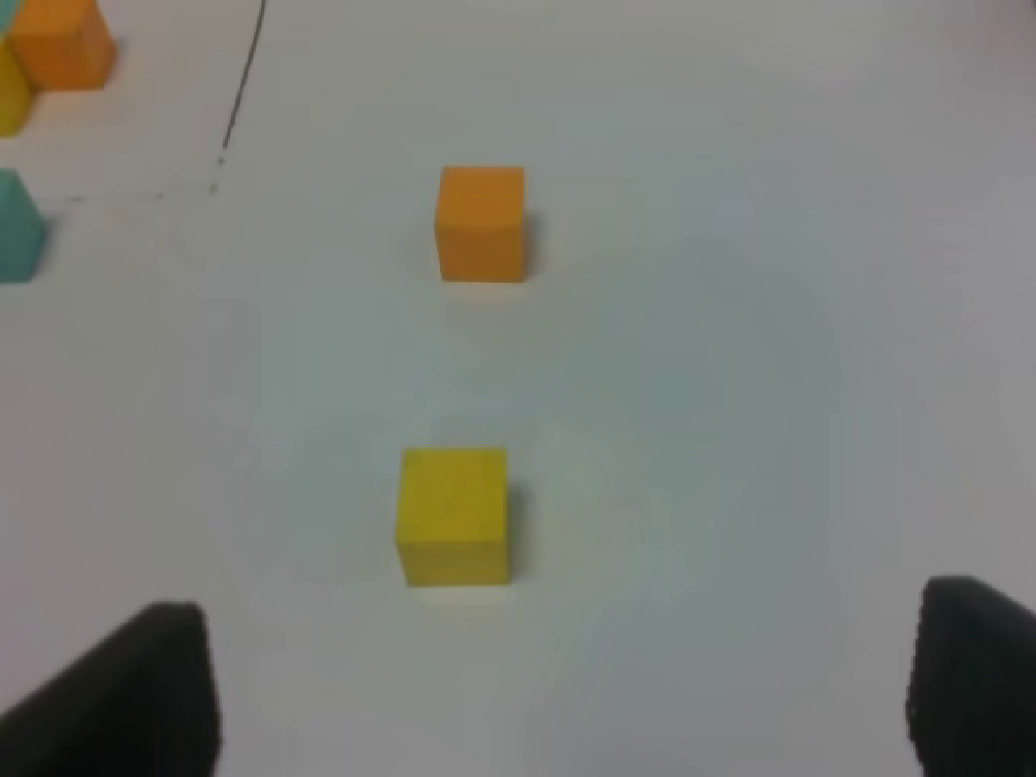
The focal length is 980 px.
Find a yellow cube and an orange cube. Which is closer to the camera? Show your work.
Yellow cube: pixel (455, 513), depth ~ 35.2 cm
Orange cube: pixel (481, 222), depth ~ 43.4 cm
Depths: 35.2 < 43.4
Closer: yellow cube
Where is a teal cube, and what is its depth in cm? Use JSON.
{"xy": [15, 225], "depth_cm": 44.9}
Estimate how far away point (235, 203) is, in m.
0.496
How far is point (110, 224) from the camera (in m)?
0.484
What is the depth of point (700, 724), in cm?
34.4
